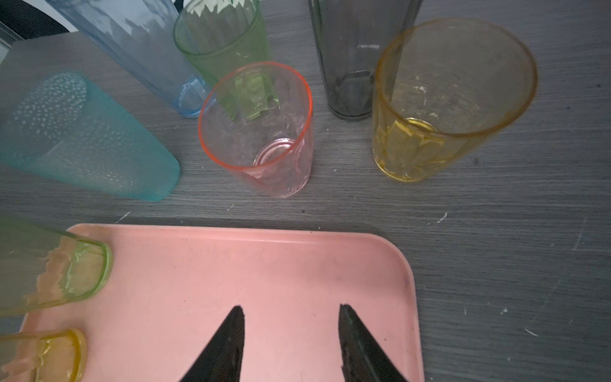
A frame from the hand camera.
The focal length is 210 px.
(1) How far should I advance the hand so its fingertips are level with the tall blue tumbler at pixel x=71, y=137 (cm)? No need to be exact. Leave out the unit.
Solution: 9
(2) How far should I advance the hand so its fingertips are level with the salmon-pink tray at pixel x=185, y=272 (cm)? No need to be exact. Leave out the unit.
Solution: 10
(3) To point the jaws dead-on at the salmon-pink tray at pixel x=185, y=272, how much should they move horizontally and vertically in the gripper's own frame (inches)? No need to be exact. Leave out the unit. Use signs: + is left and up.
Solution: [4, -3]
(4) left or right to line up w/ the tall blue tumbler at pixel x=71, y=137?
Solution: left
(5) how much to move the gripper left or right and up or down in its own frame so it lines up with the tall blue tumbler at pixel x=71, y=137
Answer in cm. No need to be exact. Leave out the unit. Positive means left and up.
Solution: [15, 5]
